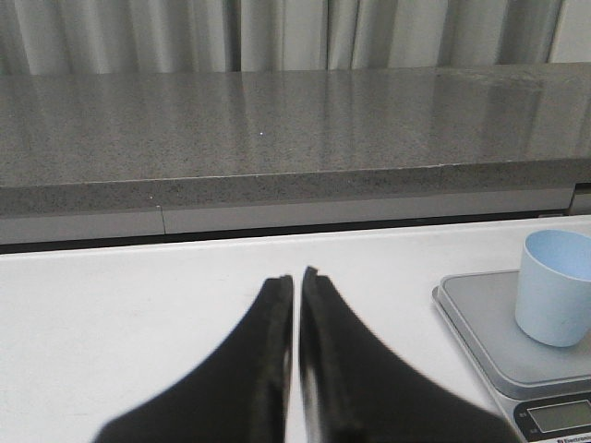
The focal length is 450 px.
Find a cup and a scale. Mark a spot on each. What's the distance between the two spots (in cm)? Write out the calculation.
Cup: at (552, 306), depth ≈ 37.5 cm
Scale: at (538, 382), depth ≈ 37.0 cm
Gap across the image ≈ 6.2 cm
Depth gap = 37.5 - 37.0 = 0.5 cm
Distance = √(gap across the image² + depth gap²) = √(6.2² + 0.5²) = 6.2 cm
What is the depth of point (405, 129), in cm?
73.6
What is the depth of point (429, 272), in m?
0.554
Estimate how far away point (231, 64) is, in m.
1.136
